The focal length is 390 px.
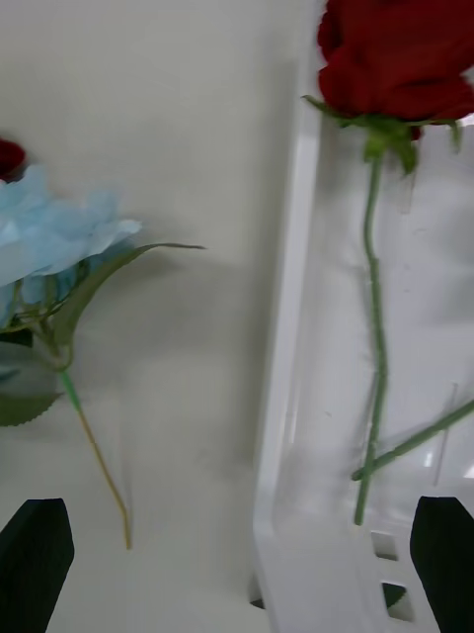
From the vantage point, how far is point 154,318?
0.290 m

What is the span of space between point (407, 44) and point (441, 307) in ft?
0.483

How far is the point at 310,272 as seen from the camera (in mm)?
258

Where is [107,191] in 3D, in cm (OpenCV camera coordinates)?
(-9.0, -9.1, 27.9)

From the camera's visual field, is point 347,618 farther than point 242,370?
No

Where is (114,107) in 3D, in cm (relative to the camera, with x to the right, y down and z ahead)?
(-8.3, -14.8, 27.1)

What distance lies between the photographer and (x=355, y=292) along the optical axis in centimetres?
25.4

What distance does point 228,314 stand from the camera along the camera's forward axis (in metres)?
0.279

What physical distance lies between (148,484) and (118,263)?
0.177 meters

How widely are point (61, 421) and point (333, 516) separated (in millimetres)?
223

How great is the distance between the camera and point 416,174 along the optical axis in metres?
0.237

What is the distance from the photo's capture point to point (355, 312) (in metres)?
0.255

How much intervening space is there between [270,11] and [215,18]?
0.035m

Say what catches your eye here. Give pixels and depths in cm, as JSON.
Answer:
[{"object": "red flower", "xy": [396, 59], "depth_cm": 16.7}]

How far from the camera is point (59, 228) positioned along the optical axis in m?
0.197

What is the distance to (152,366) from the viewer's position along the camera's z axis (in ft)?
0.971

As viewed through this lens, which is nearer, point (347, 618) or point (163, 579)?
point (347, 618)
